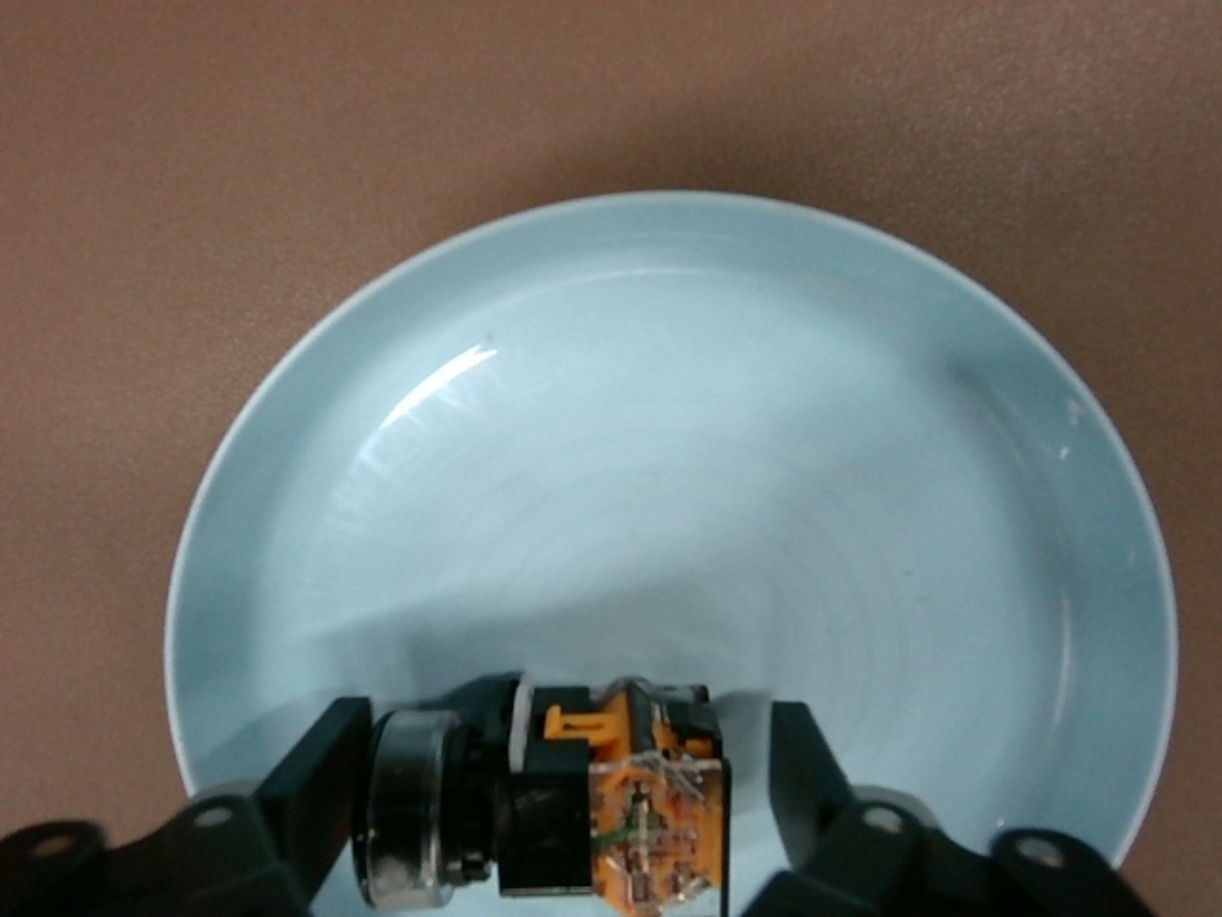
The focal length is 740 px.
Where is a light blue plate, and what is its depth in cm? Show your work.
Location: (722, 440)
Edges: (225, 438), (1174, 648)
Span in pixels = √((1174 − 225)² + (648 − 438)²) = 972 px
Real span ≈ 17.2 cm
Distance = focal length × real span / span in pixels = 740 × 17.2 / 972 = 13.1 cm
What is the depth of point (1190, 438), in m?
0.14
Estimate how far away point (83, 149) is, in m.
0.13
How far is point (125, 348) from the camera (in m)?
0.14
